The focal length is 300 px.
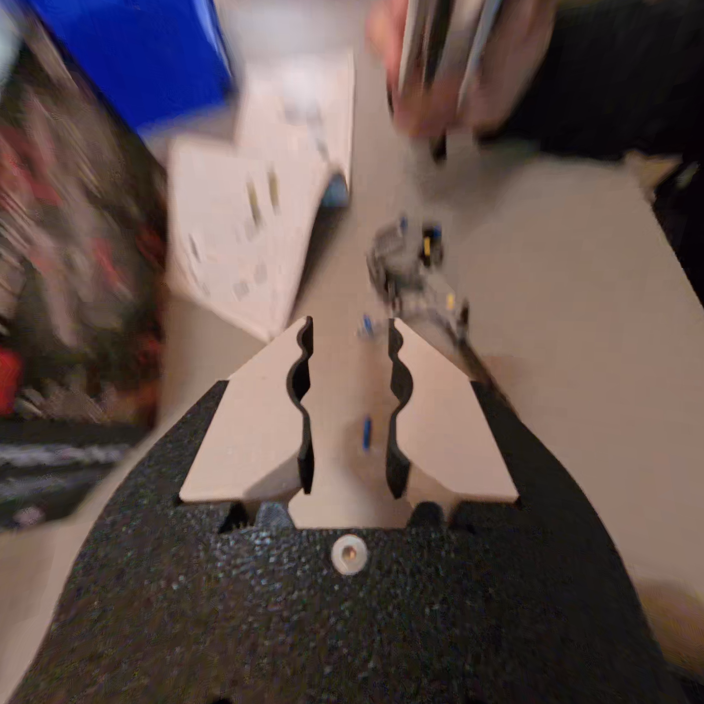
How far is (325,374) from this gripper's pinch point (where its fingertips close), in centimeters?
9.6

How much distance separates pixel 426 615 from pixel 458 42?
0.722ft

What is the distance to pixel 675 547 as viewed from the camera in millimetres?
179

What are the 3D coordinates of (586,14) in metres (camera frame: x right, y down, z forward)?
(0.158, -0.227, 0.199)

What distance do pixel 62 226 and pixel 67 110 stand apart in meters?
0.09

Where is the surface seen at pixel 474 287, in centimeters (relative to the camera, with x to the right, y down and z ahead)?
(10.2, -5.4, 24.7)

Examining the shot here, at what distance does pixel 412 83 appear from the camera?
175 millimetres

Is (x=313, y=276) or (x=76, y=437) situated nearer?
(x=76, y=437)

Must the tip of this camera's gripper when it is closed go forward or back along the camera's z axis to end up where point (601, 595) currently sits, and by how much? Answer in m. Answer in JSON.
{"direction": "back", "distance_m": 0.104}

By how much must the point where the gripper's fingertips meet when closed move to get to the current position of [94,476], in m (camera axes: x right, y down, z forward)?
(-0.193, 0.107, 0.068)

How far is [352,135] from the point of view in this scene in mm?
311

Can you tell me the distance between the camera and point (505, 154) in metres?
0.28

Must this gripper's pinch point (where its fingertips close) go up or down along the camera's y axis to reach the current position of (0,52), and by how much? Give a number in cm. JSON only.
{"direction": "up", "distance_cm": 15.7}

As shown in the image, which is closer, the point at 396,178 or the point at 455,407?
the point at 455,407

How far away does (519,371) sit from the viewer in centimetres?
22.2

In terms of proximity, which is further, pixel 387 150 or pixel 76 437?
pixel 387 150

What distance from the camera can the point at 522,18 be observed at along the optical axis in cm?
15.4

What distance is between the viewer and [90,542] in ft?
0.20

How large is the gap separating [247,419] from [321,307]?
187 millimetres

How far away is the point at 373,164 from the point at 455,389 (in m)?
0.29

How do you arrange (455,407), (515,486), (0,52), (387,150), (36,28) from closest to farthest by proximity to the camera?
(515,486) → (455,407) → (0,52) → (36,28) → (387,150)

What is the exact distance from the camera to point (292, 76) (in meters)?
0.35

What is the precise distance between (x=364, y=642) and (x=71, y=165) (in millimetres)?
301

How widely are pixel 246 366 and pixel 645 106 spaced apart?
0.34m

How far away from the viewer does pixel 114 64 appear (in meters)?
0.28

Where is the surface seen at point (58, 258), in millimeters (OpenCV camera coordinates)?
(-183, -58, 184)

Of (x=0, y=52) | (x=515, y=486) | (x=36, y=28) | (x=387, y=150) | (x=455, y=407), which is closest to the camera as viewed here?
(x=515, y=486)
